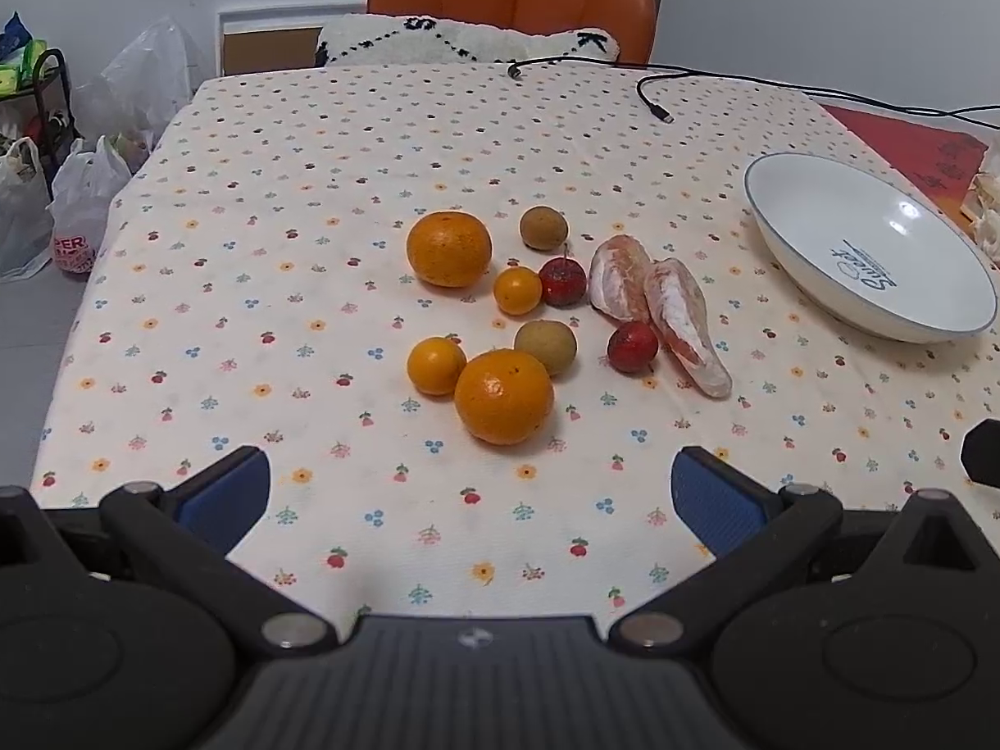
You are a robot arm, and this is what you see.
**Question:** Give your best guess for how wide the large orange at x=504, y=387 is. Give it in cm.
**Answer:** around 3.9 cm

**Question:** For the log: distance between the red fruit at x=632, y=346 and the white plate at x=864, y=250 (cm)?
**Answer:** around 25.5 cm

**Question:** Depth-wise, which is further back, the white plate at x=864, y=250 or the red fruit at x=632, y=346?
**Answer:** the white plate

